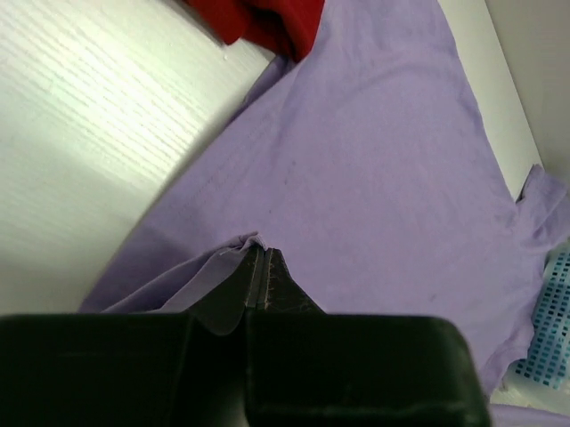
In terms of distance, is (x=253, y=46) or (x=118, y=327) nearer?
(x=118, y=327)

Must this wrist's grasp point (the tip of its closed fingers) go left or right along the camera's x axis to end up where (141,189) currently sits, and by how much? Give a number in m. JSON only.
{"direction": "left", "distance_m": 0.068}

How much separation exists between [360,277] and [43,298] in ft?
0.770

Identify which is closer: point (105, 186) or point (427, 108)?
point (105, 186)

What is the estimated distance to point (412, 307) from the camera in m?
0.372

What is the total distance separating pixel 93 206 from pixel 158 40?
9.3 centimetres

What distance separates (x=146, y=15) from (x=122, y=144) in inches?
2.62

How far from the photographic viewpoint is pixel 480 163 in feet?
1.352

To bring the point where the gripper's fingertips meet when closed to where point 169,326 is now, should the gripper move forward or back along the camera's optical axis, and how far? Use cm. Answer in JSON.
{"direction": "back", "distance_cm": 11.6}

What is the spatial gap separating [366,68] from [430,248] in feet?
0.670

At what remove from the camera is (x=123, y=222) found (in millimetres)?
184

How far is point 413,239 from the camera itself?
35.3cm

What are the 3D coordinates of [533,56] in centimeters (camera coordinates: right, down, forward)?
(30.5, -19.2, 41.4)

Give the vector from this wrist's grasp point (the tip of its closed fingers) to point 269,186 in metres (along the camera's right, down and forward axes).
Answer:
(-0.001, -0.037, 0.085)

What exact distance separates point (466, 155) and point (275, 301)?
0.379 meters

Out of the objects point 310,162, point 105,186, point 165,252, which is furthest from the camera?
point 310,162

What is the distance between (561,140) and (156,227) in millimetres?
597

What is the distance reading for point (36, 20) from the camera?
150 millimetres

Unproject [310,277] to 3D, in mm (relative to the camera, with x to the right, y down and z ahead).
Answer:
(25, 47, 272)

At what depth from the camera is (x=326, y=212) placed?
27.2cm

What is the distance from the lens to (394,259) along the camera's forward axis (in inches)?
13.34

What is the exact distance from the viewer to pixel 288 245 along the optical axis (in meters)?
0.253

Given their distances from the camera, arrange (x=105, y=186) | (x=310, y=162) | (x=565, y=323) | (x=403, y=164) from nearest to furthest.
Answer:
(x=105, y=186) < (x=310, y=162) < (x=403, y=164) < (x=565, y=323)

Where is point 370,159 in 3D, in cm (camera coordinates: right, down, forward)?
(7.7, -4.8, 29.4)

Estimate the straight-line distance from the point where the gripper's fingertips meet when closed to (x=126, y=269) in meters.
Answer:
0.085

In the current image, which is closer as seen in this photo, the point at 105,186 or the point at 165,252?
the point at 105,186

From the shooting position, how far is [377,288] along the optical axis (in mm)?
328
